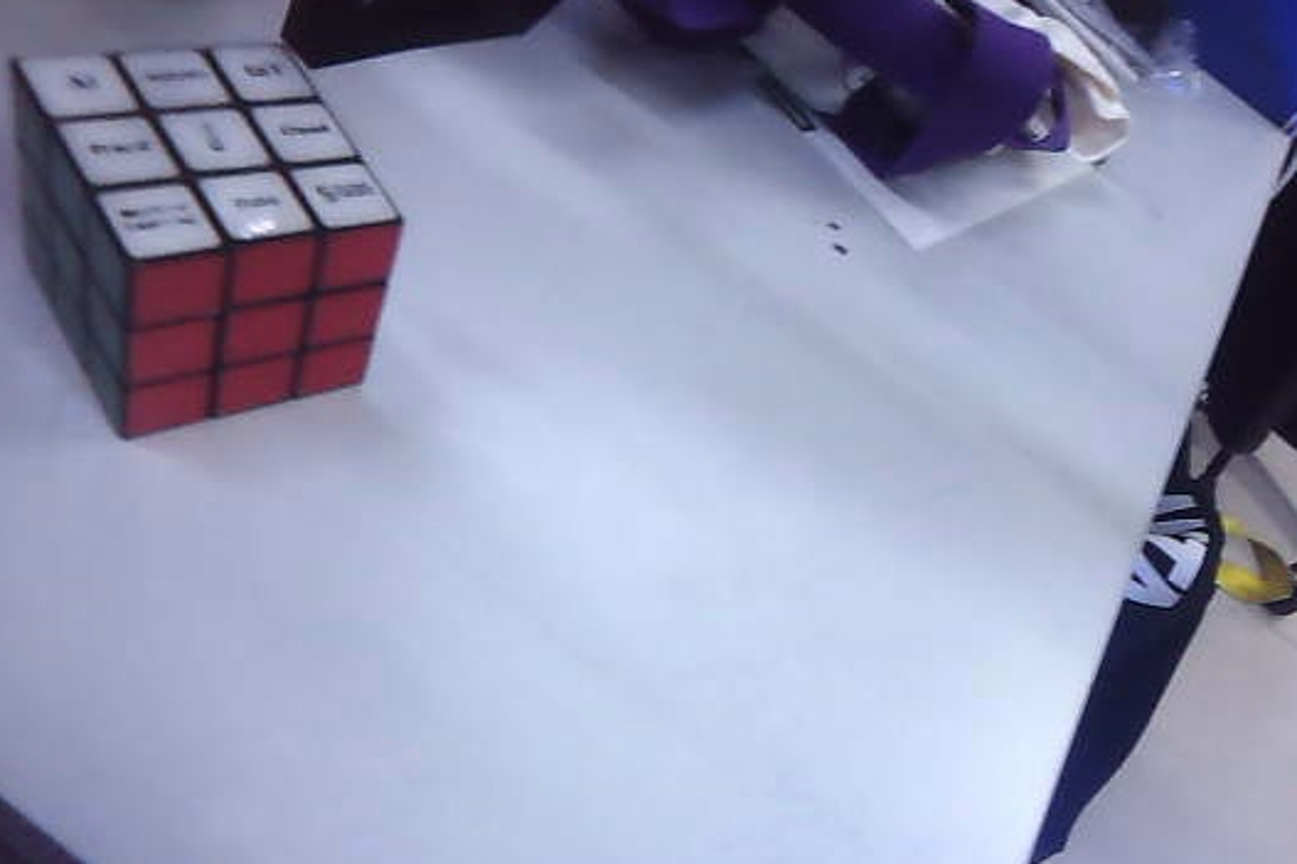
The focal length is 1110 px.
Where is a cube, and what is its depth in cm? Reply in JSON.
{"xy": [212, 232], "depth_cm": 21.6}
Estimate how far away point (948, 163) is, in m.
0.46
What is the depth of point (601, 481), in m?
0.29
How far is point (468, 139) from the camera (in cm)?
34.6
